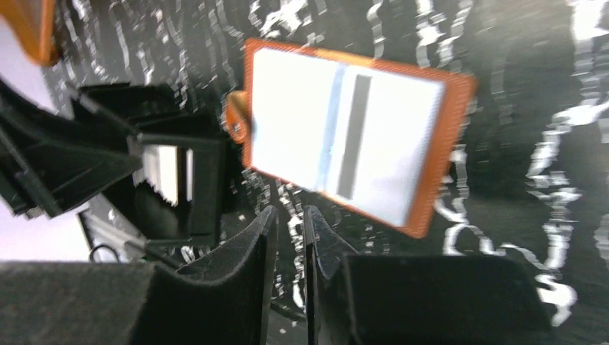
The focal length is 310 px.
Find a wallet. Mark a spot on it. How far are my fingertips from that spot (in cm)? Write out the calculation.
Where the fingertips would meet: at (288, 212), depth ≈ 14.9 cm
Wallet: at (343, 120), depth ≈ 20.5 cm
Forward = object depth − fingertip depth = 20.5 − 14.9 = 5.6 cm
Right of the fingertips ≈ 3.3 cm
Down from the fingertips ≈ -5.4 cm
Distance = √(forward² + right² + down²) = √(5.6² + 3.3² + (-5.4)²) = 8.5 cm
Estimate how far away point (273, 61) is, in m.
0.22
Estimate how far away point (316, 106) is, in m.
0.21
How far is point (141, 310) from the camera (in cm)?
3.6
